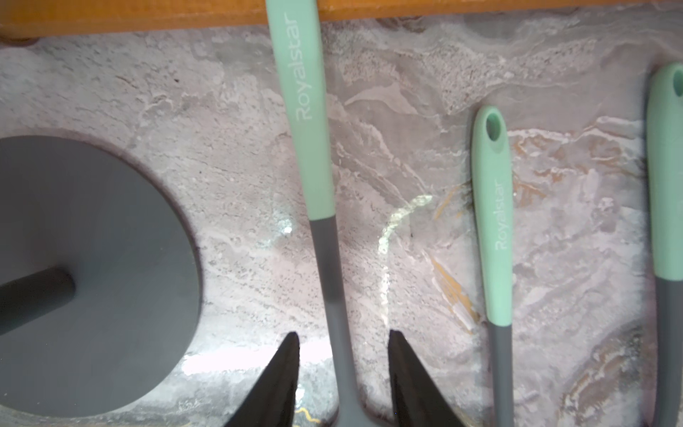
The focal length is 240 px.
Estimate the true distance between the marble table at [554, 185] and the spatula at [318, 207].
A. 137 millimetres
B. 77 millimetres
A
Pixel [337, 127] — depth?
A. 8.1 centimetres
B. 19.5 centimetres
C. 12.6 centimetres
C
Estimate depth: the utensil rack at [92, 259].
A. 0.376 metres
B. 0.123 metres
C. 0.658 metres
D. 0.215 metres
B
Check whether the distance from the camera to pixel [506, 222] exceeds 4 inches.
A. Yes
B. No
A
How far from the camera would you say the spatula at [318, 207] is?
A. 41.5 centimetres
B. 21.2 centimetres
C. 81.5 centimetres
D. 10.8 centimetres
D
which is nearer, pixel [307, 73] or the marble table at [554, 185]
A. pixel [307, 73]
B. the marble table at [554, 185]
A
